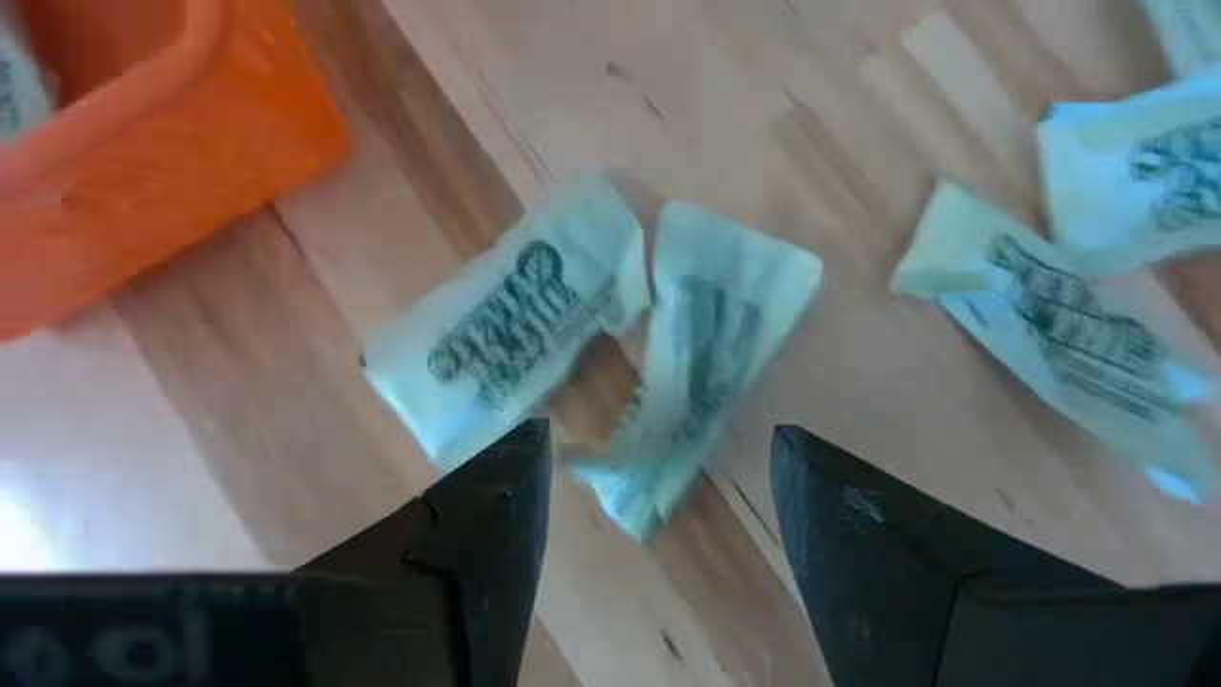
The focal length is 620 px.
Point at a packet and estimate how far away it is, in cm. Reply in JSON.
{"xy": [1092, 361], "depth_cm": 10.5}
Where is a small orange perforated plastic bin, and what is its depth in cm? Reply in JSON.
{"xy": [193, 126], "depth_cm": 9.5}
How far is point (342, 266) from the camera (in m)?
0.132
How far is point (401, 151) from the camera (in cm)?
13.1
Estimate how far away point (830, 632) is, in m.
0.090
